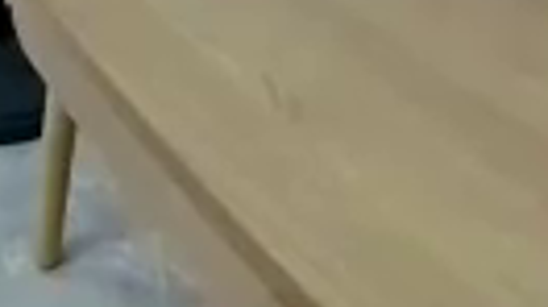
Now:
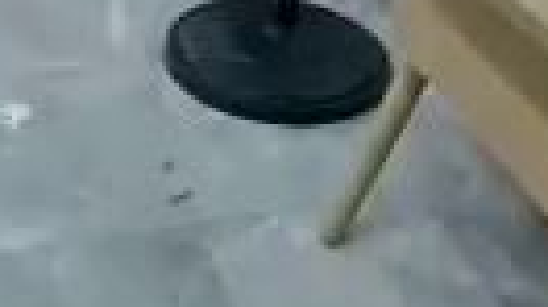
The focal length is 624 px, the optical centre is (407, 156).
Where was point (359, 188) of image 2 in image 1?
[55, 207]
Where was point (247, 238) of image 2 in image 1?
out of view
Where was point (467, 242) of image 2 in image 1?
hidden
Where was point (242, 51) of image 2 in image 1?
out of view
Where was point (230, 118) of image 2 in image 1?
out of view
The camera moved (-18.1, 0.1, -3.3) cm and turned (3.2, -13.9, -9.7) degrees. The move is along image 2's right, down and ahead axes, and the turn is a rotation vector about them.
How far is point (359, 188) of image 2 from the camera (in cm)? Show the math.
Same point in image 1: (55, 207)
Lens distortion: too large to triangulate
Depth ≈ 75.7 cm
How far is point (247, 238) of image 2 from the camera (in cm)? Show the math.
Same point in image 1: out of view, so can't triangulate
Depth ≈ 78.2 cm
